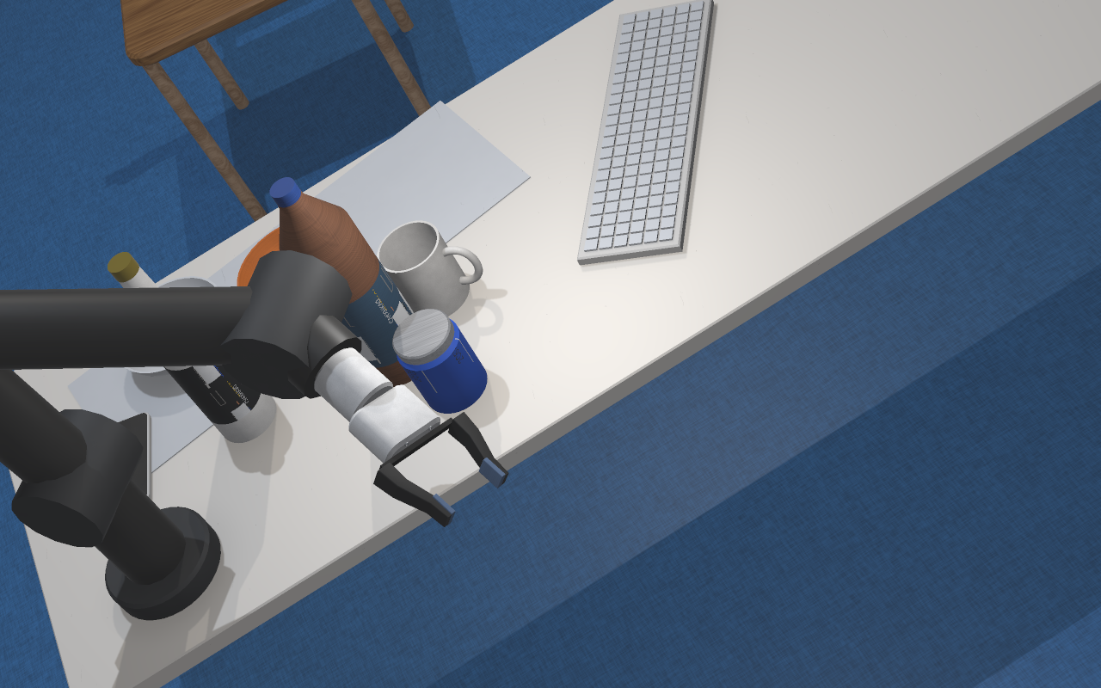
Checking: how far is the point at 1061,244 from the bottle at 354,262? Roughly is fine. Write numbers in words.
Four feet
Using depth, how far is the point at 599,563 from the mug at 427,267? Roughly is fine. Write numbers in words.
Two feet
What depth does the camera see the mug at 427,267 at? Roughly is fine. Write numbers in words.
Seven feet
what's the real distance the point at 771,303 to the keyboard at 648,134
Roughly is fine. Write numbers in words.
One foot
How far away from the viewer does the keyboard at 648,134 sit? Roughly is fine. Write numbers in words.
Seven feet
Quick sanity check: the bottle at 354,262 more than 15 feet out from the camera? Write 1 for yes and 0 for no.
0
